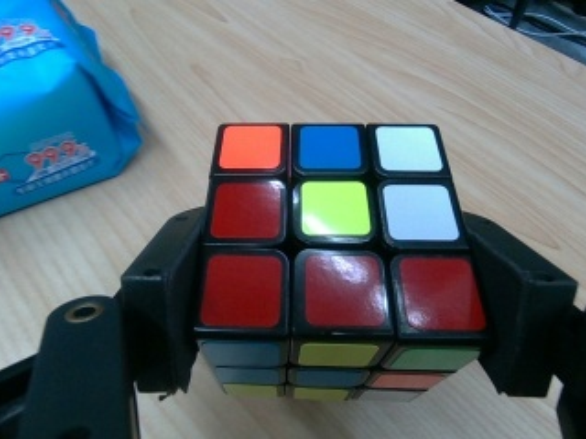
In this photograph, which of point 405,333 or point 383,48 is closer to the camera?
point 405,333

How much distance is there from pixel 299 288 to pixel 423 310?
0.069 ft

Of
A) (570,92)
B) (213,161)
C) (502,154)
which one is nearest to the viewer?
(213,161)

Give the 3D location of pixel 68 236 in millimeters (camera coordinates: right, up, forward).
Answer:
(-105, -8, 184)

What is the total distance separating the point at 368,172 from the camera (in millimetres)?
83

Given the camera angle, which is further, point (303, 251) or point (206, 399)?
point (206, 399)

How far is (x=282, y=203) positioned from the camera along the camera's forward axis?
0.078 meters

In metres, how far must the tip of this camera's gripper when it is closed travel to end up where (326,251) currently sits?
0.040

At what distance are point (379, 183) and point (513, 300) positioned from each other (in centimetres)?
3.2

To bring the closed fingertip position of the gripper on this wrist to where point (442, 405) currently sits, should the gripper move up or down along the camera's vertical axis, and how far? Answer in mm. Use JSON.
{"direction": "down", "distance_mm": 64}

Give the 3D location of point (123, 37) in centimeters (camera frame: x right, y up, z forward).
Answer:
(-12.4, 13.3, 28.7)

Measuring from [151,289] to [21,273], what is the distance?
147 mm

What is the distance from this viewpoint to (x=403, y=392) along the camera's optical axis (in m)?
0.093

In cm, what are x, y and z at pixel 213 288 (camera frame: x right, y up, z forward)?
(-1.4, -1.2, 6.8)

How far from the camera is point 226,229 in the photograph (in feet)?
0.244

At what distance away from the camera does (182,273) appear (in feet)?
0.219

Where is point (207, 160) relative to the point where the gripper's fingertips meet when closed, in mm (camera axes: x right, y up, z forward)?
(-54, 42, 108)

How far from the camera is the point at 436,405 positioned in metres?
0.154

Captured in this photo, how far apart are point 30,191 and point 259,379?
0.156 meters

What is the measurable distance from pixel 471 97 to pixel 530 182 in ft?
0.258

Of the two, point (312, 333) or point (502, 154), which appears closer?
point (312, 333)

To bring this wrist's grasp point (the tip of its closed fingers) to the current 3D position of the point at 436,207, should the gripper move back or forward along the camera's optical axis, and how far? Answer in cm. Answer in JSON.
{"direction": "back", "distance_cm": 3.5}

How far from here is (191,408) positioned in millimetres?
145

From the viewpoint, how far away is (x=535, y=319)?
0.062 meters

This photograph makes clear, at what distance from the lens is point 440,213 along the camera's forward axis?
3.02 inches

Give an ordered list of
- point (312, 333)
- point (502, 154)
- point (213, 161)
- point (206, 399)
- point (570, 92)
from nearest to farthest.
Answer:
1. point (312, 333)
2. point (213, 161)
3. point (206, 399)
4. point (502, 154)
5. point (570, 92)
